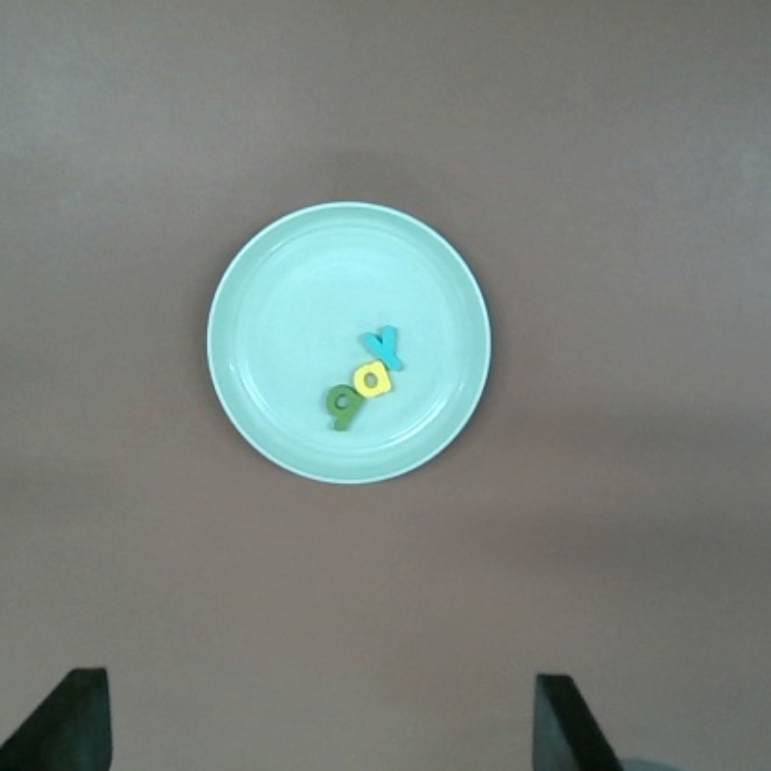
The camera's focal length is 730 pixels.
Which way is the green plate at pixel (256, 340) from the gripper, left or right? For the green plate at pixel (256, 340), it's left.
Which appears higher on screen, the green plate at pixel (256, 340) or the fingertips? The green plate at pixel (256, 340) is higher in the image.
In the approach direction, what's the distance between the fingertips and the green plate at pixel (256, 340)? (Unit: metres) About 0.373 metres.
